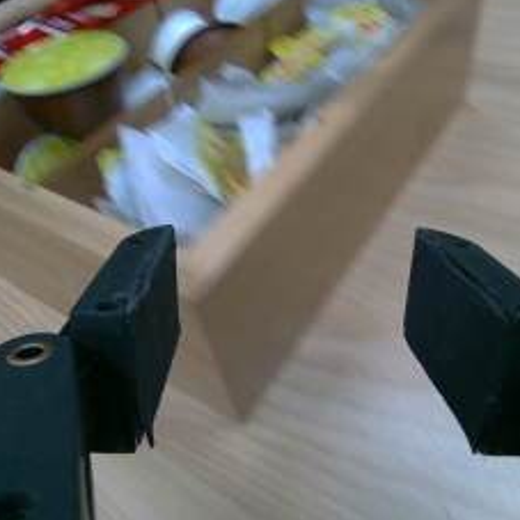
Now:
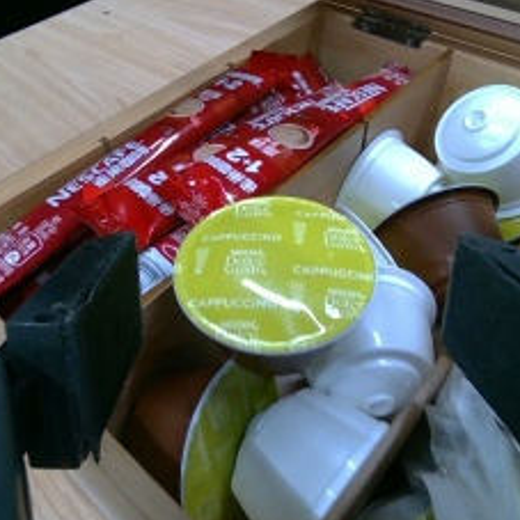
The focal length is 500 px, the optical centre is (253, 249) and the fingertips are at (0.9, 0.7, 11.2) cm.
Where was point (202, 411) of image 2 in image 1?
[30, 152]
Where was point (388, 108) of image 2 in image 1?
out of view
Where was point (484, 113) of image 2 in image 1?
out of view
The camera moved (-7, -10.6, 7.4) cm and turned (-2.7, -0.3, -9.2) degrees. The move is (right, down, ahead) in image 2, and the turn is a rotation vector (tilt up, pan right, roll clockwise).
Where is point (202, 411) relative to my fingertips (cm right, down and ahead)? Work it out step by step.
Same point in image 1: (30, 152)
Lens distortion: small
With the camera's turn undone = (30, 152) rotated by (2.7, 0.3, 9.2) degrees = (51, 93)
Parallax in y = 93 - 411 = -318 px
Pixels from centre = 93 - 249 = -156 px
Depth = (focal length * move down - pixels from centre * move ahead) / parallax = (500 * (-10.6) - (-156) * 7.4) / (-318) = (-5300 - (-1154.4)) / (-318) = -4145.6 / (-318) = 13.0 cm
Right of the camera = (x - centre x) * depth / focal length = (202 - 253) * 13.0 / 500 = -1.3 cm
Down from the camera = (y - centre y) * depth / focal length = (411 - 249) * 13.0 / 500 = 4.2 cm
From the fingertips = (right, down, depth) - fingertips = (-1.3, 4.2, 13.0) - (0.9, 0.7, 11.2) = (-2.2, 3.5, 1.8) cm
Between the fingers? no
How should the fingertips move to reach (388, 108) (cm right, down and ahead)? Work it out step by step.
Same point in image 1: out of view, so can't triangulate
Depth: about 19.5 cm
Right of the camera = (x - centre x) * depth / focal length = (388 - 253) * 19.5 / 500 = 5.3 cm
Down from the camera = (y - centre y) * depth / focal length = (108 - 249) * 19.5 / 500 = -5.5 cm
From the fingertips = (right, down, depth) - fingertips = (5.3, -5.5, 19.5) - (0.9, 0.7, 11.2) = (4.4, -6.2, 8.3) cm
Between the fingers? no
